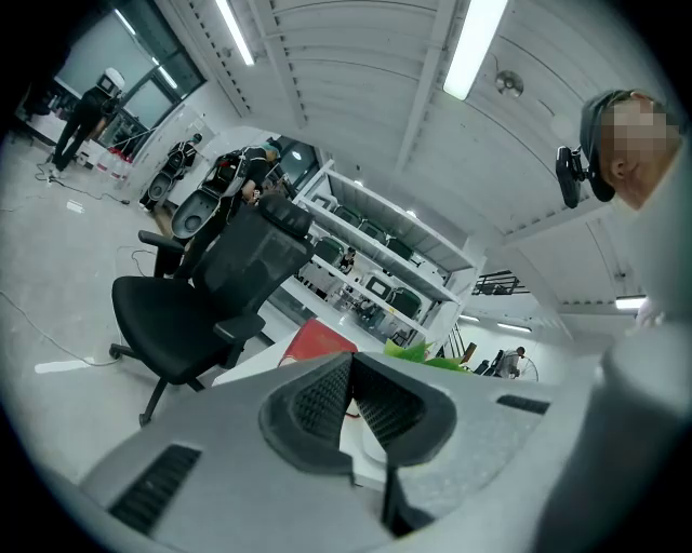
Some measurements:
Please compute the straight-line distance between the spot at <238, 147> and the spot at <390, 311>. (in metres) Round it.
4.79 m
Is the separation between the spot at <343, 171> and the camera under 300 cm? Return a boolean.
false
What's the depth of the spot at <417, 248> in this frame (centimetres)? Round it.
196 cm
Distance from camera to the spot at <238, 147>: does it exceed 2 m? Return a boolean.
true
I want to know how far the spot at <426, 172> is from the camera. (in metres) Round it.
1.96 m
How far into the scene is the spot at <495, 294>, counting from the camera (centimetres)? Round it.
381 cm
